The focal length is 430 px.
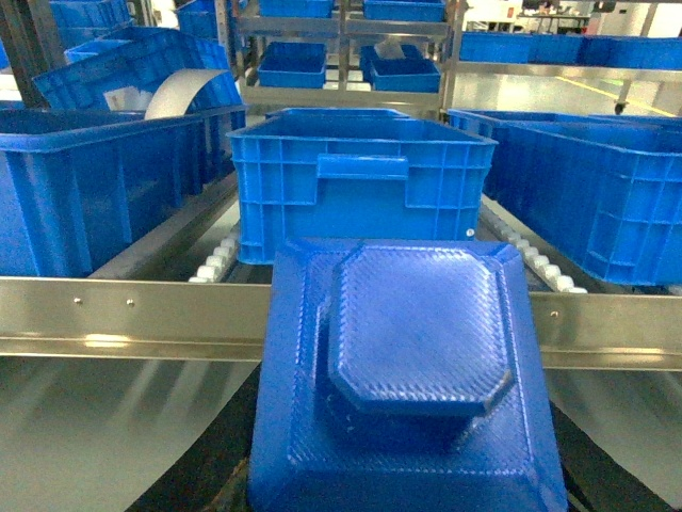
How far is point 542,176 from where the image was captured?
685mm

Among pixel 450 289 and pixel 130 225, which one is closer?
pixel 450 289

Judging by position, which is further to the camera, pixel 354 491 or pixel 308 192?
pixel 308 192

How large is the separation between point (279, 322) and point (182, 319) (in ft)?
1.440

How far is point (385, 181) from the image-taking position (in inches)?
19.49

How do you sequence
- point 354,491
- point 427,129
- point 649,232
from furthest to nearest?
point 427,129
point 649,232
point 354,491

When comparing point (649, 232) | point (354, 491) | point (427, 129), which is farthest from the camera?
point (427, 129)

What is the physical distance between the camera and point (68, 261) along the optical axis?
0.456m

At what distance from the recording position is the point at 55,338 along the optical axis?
1.555ft

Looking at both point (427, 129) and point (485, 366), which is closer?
point (485, 366)

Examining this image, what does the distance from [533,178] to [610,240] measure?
242 millimetres

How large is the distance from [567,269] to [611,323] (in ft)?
0.547

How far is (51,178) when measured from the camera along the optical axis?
0.417 metres

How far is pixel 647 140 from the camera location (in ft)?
2.832

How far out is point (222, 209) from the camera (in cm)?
77.0

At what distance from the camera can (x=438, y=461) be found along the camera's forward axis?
61 mm

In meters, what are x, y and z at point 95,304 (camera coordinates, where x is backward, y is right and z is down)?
(-0.456, -0.271, 0.040)

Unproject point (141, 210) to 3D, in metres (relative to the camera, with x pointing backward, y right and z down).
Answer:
(-0.599, -0.292, -0.079)

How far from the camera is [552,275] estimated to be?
0.572 meters

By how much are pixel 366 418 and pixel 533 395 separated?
2.5 cm

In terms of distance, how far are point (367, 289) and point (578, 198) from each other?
1.986ft

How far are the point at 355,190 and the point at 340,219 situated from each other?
0.039 m

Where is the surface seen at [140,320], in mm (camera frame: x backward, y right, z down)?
(-468, -229, 58)
